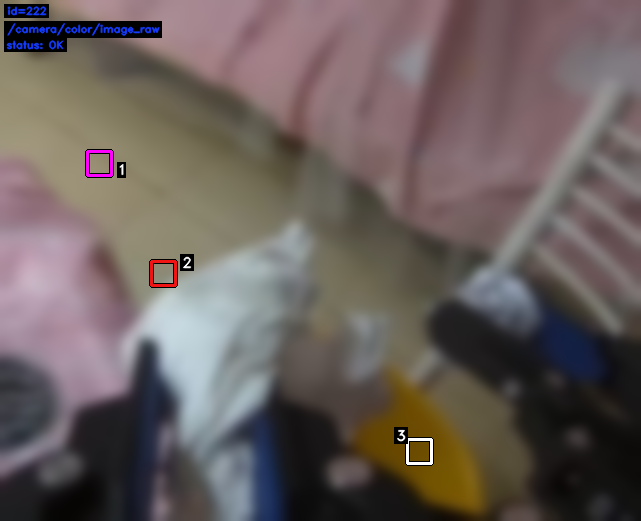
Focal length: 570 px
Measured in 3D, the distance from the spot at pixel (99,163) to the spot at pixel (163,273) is 0.39 m.
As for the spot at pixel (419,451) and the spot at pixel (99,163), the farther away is the spot at pixel (99,163).
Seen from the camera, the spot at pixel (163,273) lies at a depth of 1.21 m.
